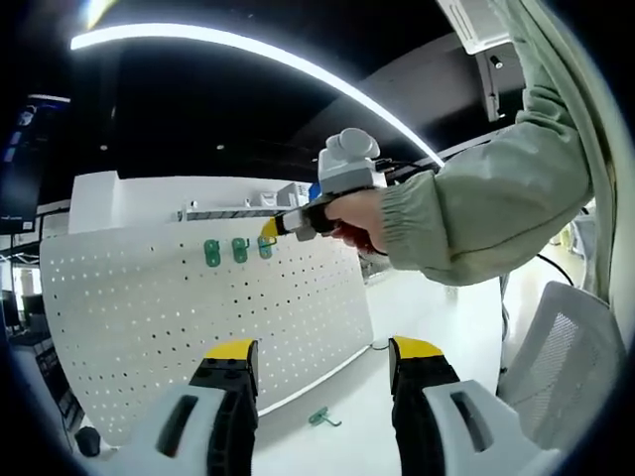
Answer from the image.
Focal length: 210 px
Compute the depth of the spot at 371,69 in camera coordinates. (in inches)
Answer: approx. 71.4 inches
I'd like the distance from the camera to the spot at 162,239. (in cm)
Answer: approx. 25.3 centimeters
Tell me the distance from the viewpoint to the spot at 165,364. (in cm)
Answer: approx. 21.0 centimeters
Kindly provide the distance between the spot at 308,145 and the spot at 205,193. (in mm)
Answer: approx. 1771 millimeters
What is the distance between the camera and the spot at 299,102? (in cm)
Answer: approx. 220.8 centimeters
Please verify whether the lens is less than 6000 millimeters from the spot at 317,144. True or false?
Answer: true
